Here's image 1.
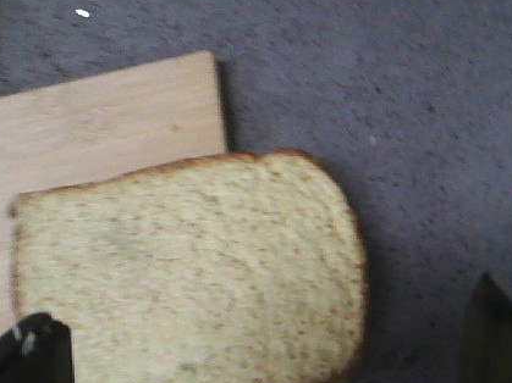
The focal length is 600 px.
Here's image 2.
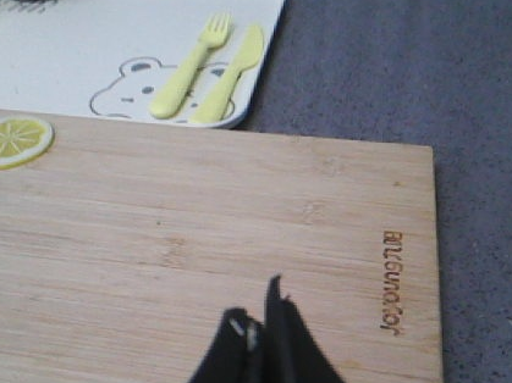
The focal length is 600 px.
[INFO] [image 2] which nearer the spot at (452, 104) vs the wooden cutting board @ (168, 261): The wooden cutting board @ (168, 261).
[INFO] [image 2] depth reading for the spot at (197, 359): 11 inches.
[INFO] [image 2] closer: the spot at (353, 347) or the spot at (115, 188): The spot at (353, 347).
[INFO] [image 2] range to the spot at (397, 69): 20 inches.
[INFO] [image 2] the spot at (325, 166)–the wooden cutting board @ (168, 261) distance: 5 inches.
